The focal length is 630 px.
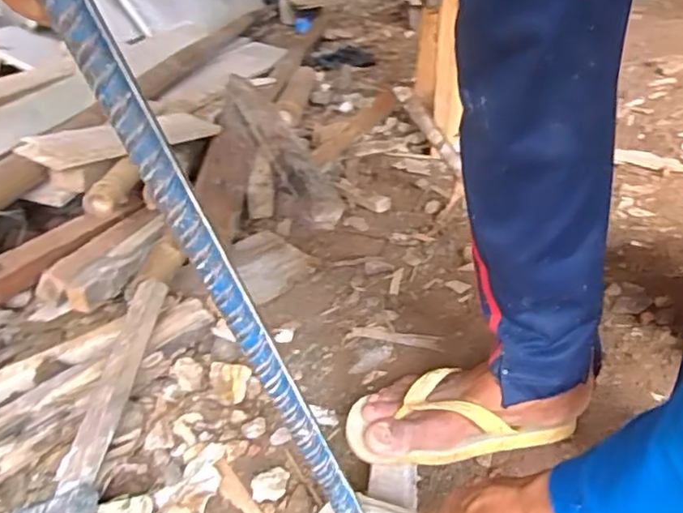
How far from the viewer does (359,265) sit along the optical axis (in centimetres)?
92.2

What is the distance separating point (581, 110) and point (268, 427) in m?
0.461

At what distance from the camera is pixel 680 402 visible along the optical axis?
0.238 m

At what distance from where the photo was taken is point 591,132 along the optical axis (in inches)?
17.52

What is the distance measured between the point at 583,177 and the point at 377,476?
11.99 inches

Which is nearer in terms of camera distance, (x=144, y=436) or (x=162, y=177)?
(x=162, y=177)

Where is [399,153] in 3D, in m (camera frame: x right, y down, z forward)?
(0.124, -0.212, 1.326)

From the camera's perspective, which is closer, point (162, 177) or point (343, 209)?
point (162, 177)

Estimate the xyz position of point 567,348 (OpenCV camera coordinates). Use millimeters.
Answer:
(202, 81, 535)

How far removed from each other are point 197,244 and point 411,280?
1.918ft

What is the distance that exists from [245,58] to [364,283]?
47.63 inches

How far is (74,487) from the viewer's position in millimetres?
596

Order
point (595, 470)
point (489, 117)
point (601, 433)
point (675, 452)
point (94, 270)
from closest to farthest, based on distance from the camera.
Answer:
1. point (675, 452)
2. point (595, 470)
3. point (489, 117)
4. point (601, 433)
5. point (94, 270)

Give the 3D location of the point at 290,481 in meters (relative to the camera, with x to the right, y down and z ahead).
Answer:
(-0.049, 0.223, 0.615)

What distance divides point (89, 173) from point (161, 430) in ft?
1.409

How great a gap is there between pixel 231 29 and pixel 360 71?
383mm

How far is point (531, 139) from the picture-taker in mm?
439

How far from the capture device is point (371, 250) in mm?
977

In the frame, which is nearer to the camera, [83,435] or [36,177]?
[83,435]

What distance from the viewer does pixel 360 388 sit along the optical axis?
0.713 m

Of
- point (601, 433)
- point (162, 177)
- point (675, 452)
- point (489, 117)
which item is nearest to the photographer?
point (675, 452)

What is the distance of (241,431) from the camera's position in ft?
2.231

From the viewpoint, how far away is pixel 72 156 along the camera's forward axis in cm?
94.0
